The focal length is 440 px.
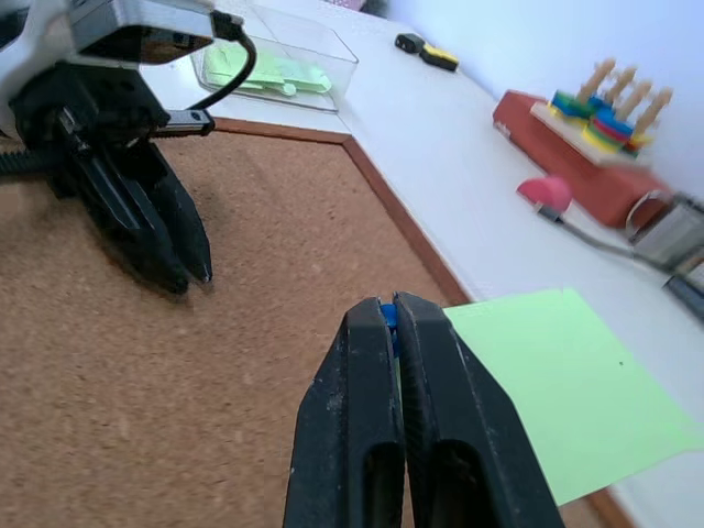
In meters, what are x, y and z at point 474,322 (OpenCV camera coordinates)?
(0.037, 0.017, 0.124)

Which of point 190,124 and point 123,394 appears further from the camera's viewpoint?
point 190,124

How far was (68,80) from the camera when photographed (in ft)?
0.592

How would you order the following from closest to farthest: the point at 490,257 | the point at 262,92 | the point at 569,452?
the point at 569,452, the point at 490,257, the point at 262,92

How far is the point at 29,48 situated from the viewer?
175mm

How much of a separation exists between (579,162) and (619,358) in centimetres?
46.6

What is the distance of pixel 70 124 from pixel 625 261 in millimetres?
497

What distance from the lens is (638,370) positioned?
12.6 centimetres

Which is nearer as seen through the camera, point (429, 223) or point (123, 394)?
point (123, 394)

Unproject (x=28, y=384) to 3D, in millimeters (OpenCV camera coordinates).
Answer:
(-112, 42, 152)

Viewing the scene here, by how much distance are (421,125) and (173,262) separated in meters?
0.392

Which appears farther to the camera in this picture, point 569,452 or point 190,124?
point 190,124

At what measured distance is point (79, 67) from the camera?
0.184 metres

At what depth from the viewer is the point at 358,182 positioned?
0.345 metres

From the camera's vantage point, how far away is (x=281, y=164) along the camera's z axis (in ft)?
1.053

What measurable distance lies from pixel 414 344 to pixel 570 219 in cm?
47.2

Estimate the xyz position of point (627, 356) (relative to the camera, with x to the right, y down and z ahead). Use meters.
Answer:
(0.085, 0.028, 0.129)

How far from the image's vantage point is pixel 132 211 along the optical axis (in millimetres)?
190

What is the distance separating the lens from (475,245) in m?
0.353

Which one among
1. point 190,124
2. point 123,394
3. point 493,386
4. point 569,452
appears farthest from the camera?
point 190,124

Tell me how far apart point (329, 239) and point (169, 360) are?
12.9 cm

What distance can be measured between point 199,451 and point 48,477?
0.151ft

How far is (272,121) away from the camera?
0.376 metres
